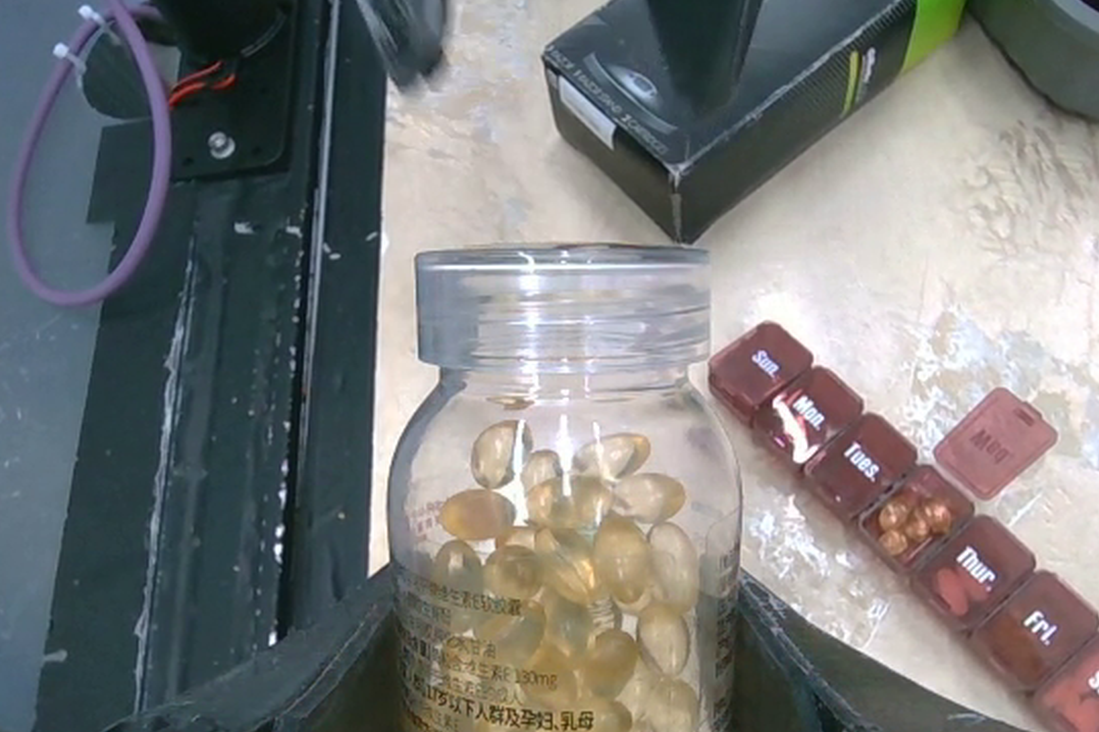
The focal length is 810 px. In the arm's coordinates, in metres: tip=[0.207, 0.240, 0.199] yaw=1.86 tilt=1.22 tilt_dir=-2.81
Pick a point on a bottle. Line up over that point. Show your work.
Bottle: pixel (567, 488)
Where the gripper would land: (569, 577)
Error right in the image ≈ 0.007 m
Error up in the image ≈ 0.000 m
Image right, in the arm's axes = (cos(yaw), sin(yaw)) = (cos(1.86), sin(1.86)) = (-0.285, 0.958)
Image up, in the arm's axes = (-sin(yaw), cos(yaw)) = (-0.958, -0.285)
Move = error right × image right + error up × image up = 0.007 × (-0.285, 0.958) + 0.000 × (-0.958, -0.285) = (-0.002, 0.007) m
New position = tip + move = (0.207, 0.240) + (-0.002, 0.007) = (0.205, 0.247) m
Distance to move = √((-0.002)² + 0.007²) = 0.007 m
Lined up before moving (within 0.02 m)? 0.007 < 0.02, so yes
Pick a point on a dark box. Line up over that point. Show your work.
Dark box: pixel (694, 86)
Where the gripper would land: (569, 577)
Error right in the image ≈ 0.029 m
Error up in the image ≈ 0.115 m
Image right, in the arm's axes = (cos(yaw), sin(yaw)) = (cos(1.86), sin(1.86)) = (-0.285, 0.958)
Image up, in the arm's axes = (-sin(yaw), cos(yaw)) = (-0.958, -0.285)
Move = error right × image right + error up × image up = 0.029 × (-0.285, 0.958) + 0.115 × (-0.958, -0.285) = (-0.118, -0.005) m
New position = tip + move = (0.207, 0.240) + (-0.118, -0.005) = (0.089, 0.235) m
Distance to move = √((-0.118)² + (-0.005)²) = 0.118 m
Lined up before moving (within 0.02 m)? 0.118 ≥ 0.02, so no
